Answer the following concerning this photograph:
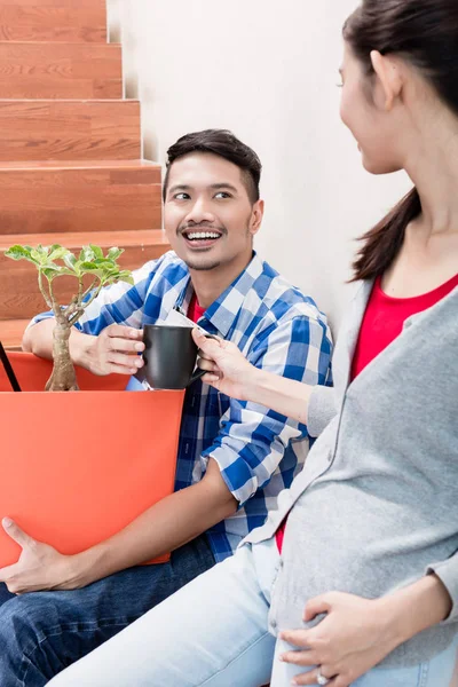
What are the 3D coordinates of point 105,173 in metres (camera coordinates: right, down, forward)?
(-0.39, -0.54, 2.86)

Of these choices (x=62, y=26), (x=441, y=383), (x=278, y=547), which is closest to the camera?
(x=441, y=383)

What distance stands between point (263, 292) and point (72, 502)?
52cm

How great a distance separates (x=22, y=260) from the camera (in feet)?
8.07

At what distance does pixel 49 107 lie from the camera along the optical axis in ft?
9.92

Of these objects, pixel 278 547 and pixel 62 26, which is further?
pixel 62 26

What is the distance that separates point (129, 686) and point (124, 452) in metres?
0.34

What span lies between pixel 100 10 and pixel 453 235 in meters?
2.82

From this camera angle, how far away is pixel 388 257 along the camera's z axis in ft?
3.59

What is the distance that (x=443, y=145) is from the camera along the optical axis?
94 centimetres

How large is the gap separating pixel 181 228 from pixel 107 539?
577 millimetres

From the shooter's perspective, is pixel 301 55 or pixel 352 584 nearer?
pixel 352 584

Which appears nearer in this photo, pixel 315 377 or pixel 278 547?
pixel 278 547

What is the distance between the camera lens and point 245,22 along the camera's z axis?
80.6 inches

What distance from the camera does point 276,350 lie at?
1.48 metres

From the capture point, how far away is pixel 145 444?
1321 millimetres

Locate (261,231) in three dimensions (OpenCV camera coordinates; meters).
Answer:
(0.08, -0.26, 2.08)

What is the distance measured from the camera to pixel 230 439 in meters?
1.45

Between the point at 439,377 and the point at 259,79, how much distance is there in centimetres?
125

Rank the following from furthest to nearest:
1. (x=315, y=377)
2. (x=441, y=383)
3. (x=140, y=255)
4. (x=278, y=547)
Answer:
1. (x=140, y=255)
2. (x=315, y=377)
3. (x=278, y=547)
4. (x=441, y=383)

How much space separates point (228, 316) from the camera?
1.59 m

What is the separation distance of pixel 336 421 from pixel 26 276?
1.63 meters

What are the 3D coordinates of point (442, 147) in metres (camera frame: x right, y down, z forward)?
(0.22, -0.21, 0.94)
